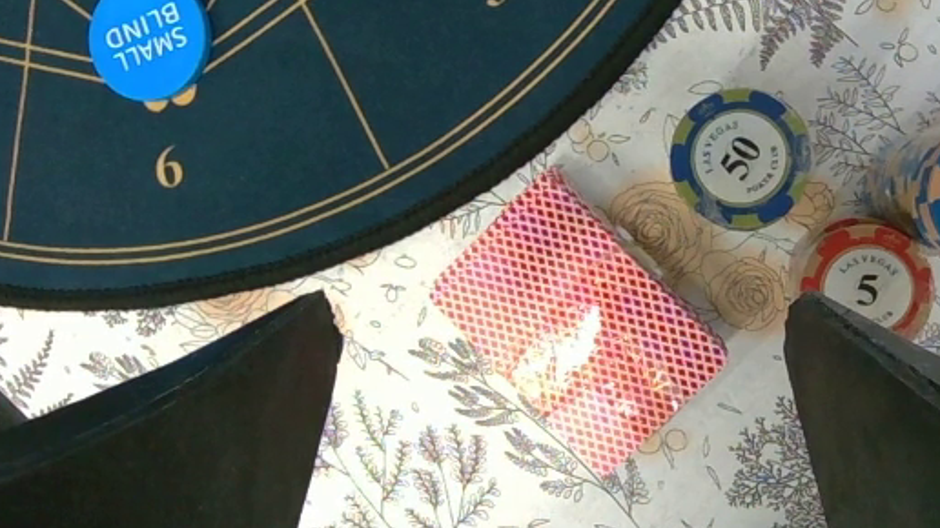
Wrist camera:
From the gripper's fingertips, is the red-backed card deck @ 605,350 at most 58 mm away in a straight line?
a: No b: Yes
a: No

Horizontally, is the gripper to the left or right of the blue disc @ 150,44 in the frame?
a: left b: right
b: right

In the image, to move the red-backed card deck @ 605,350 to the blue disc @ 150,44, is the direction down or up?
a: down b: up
b: up

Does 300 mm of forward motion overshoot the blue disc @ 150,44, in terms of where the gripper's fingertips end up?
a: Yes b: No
a: Yes

